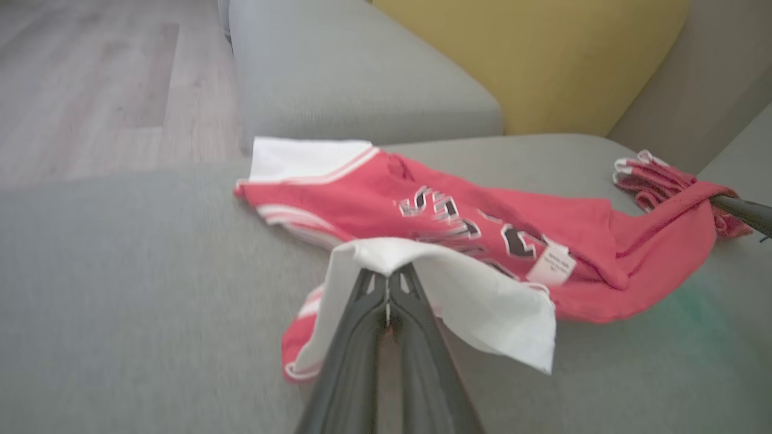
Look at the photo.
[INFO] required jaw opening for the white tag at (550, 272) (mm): 27
